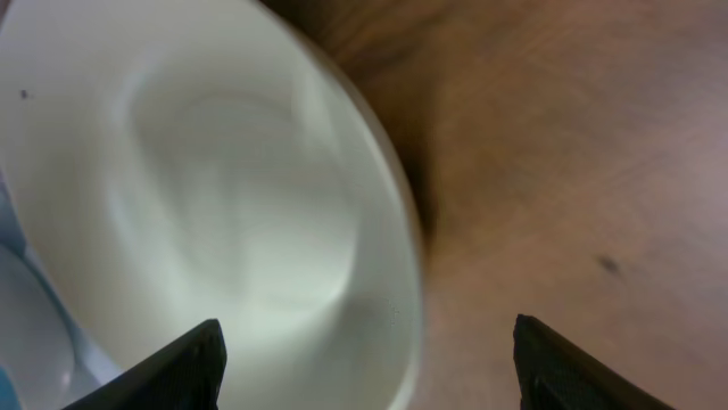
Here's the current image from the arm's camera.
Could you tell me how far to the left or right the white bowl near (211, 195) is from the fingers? 7.5 centimeters to the left
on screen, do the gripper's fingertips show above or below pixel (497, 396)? above
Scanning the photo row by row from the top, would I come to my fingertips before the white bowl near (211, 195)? no
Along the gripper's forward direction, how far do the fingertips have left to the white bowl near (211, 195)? 9.6 centimeters
